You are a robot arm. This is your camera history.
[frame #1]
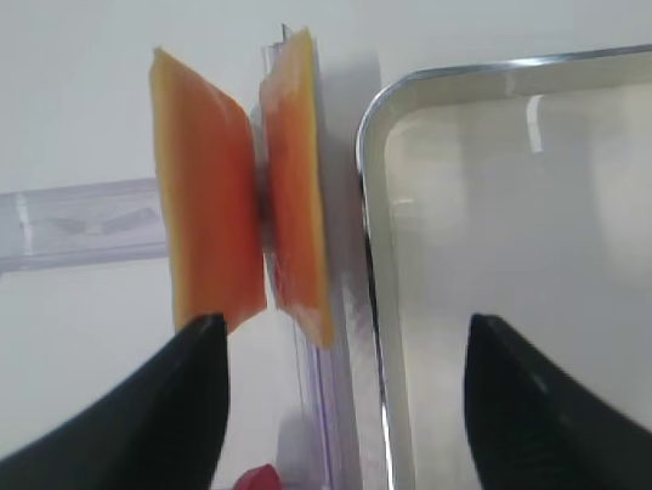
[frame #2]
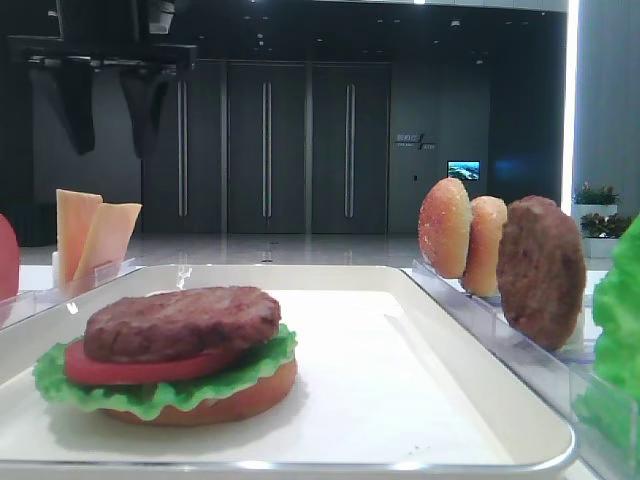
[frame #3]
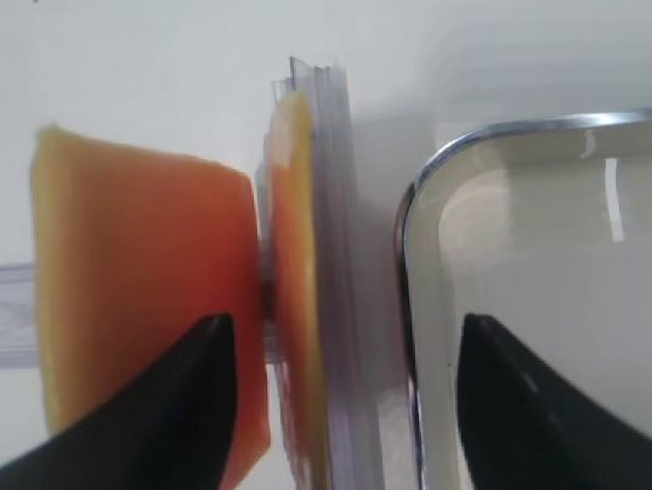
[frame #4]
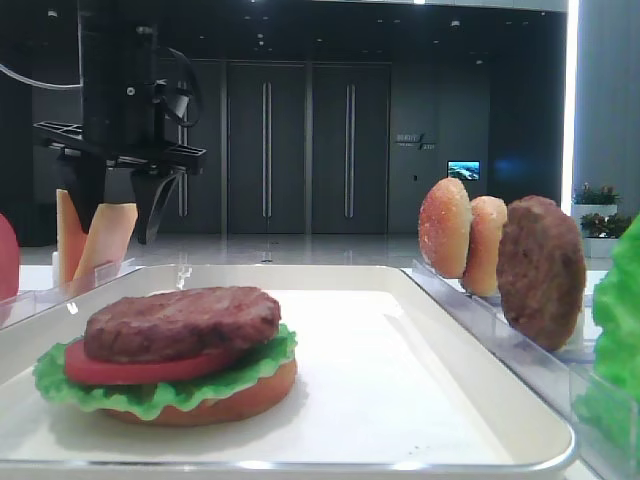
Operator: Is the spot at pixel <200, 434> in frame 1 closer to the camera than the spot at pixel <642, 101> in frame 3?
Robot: Yes
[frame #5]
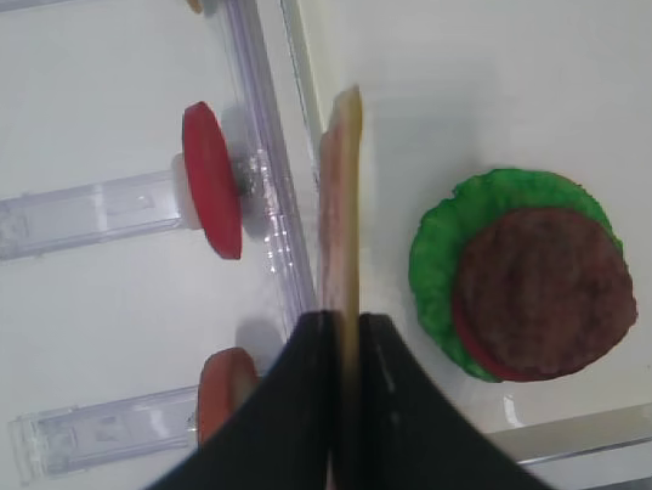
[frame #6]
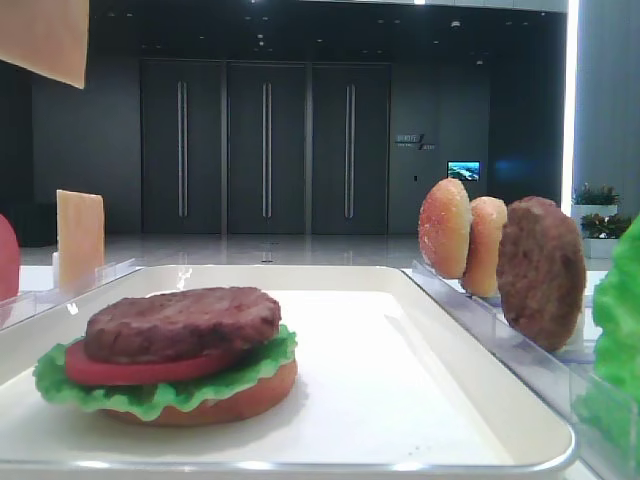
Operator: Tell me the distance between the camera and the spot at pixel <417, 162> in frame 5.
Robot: About 13.6 inches
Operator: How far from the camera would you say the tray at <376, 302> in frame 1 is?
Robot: About 9.9 inches
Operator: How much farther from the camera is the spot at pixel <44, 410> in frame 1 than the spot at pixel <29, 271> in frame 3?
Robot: 2.7 inches
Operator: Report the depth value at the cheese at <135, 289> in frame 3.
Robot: About 4.4 inches
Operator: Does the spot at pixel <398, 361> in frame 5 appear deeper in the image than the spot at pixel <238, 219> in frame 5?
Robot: No
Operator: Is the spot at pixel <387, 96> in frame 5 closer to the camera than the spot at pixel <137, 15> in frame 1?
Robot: No
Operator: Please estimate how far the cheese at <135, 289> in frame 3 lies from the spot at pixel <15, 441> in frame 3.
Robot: About 5.5 inches
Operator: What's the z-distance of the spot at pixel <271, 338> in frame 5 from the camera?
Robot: About 14.0 inches
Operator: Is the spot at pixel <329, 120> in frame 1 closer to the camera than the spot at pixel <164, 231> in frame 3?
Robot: No
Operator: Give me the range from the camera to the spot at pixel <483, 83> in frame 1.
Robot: About 9.1 inches
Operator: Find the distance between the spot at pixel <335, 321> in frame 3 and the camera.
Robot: About 7.1 inches
